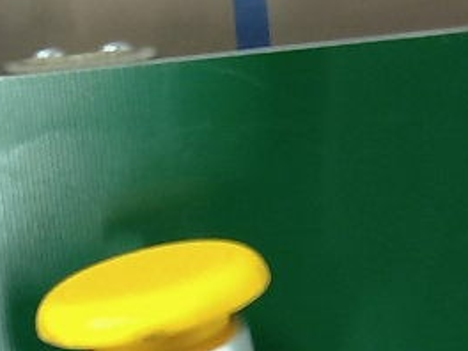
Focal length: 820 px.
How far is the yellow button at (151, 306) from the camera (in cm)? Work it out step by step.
Real span ~ 4.2 cm
Edge pixels: (38, 328), (266, 284)
Apparent span = sqrt((266 - 38)**2 + (328 - 284)**2) = 232 px
Distance from the camera = focal length * real span / apparent span = 820 * 4.2 / 232 = 14.8 cm
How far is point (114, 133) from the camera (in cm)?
17.6
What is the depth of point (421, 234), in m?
0.180
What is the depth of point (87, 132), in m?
0.176
